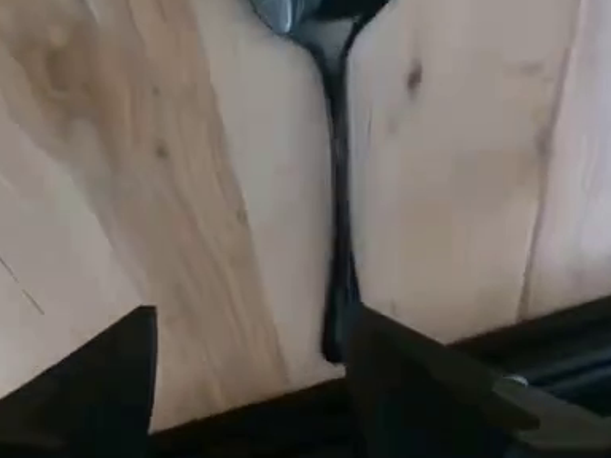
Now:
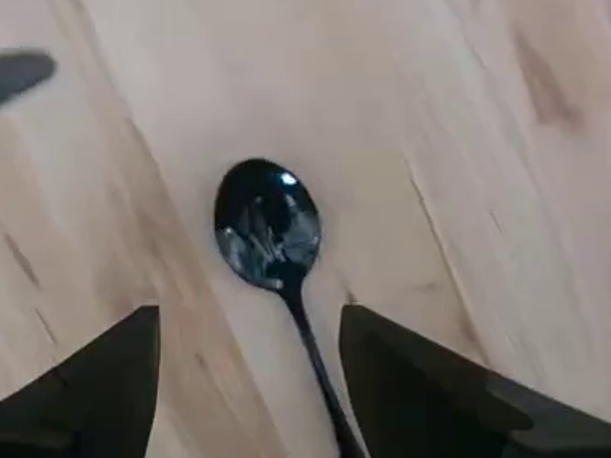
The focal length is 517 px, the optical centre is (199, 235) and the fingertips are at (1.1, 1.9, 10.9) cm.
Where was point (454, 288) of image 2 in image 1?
[561, 72]
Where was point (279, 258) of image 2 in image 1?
out of view
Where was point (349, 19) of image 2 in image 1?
out of view
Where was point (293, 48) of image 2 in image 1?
out of view
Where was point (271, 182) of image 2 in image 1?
out of view
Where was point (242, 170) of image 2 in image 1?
out of view
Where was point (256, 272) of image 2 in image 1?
[286, 15]
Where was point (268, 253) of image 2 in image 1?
out of view
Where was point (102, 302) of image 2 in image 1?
out of view
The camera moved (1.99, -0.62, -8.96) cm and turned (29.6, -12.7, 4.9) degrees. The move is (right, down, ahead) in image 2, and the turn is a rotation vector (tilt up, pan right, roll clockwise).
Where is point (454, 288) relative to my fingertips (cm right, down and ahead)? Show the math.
In image 1: (561, 72)
Lens distortion: small
With the camera's turn undone = (561, 72) rotated by (-29.6, 12.7, -4.9) degrees = (736, 301)
Shift in x = 736 − 454 = 282 px
Pixels from centre = 736 − 199 = 537 px
Depth = (focal length × move right − pixels from centre × move ahead) / shift = (517 × 1.99 − 537 × (-8.96)) / 282 = (1028.83 − (-4811.52)) / 282 = 5840.35 / 282 = 20.7 cm
Right of the camera = (x − centre x) × depth / focal length = (454 − 199) × 20.7 / 517 = 10.2 cm
Down from the camera = (y − centre y) × depth / focal length = (288 − 235) × 20.7 / 517 = 2.1 cm
From the fingertips = (right, down, depth) − fingertips = (10.2, 2.1, 20.7) − (1.1, 1.9, 10.9) = (9.1, 0.2, 9.8) cm
Between the fingers? no
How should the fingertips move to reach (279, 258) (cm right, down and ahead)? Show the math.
In image 1: out of view, so can't triangulate
Depth ≈ 19.2 cm
Right of the camera = (x − centre x) × depth / focal length = (279 − 199) × 19.2 / 517 = 3.0 cm
Down from the camera = (y − centre y) × depth / focal length = (258 − 235) × 19.2 / 517 = 0.9 cm
From the fingertips = (right, down, depth) − fingertips = (3.0, 0.9, 19.2) − (1.1, 1.9, 10.9) = (1.9, -1.0, 8.3) cm
Between the fingers? no
